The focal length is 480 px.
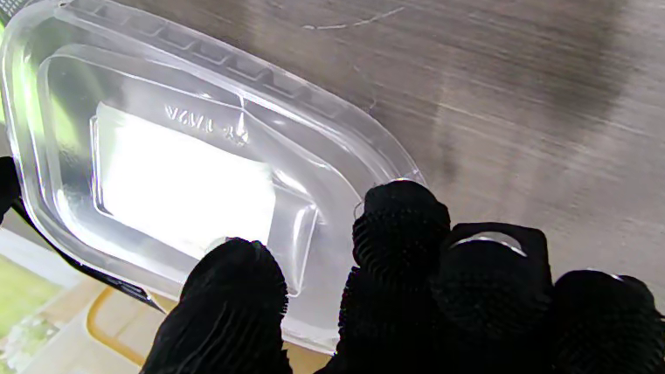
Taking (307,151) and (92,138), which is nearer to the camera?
(307,151)

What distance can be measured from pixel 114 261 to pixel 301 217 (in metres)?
0.10

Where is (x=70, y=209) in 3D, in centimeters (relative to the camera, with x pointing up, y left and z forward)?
(-0.9, 11.0, 20.9)

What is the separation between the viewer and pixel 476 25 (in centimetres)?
13.6

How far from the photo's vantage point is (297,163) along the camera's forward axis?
0.15m

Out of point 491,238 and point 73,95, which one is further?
point 73,95

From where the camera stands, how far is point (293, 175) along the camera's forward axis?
15.5cm

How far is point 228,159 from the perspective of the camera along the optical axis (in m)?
0.16

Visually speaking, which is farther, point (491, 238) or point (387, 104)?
point (387, 104)

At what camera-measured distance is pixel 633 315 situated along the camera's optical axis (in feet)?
0.27

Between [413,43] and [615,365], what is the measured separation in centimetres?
10.6

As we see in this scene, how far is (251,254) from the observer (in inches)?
4.56

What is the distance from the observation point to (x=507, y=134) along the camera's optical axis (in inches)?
6.31

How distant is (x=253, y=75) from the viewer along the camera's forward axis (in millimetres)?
149

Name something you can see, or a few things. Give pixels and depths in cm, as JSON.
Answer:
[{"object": "lid", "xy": [164, 153], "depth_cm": 17.6}]

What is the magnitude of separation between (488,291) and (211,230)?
13.3 centimetres

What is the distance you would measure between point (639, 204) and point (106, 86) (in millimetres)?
189

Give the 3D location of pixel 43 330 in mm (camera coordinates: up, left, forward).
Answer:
(-172, 346, 596)
